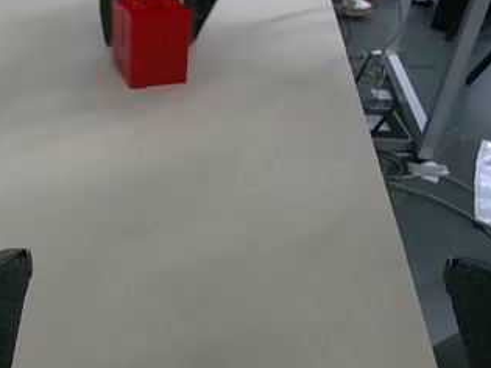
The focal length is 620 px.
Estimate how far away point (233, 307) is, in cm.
19.2
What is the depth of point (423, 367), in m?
0.179
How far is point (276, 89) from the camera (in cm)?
32.0
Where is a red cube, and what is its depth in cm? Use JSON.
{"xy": [153, 24], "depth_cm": 30.7}
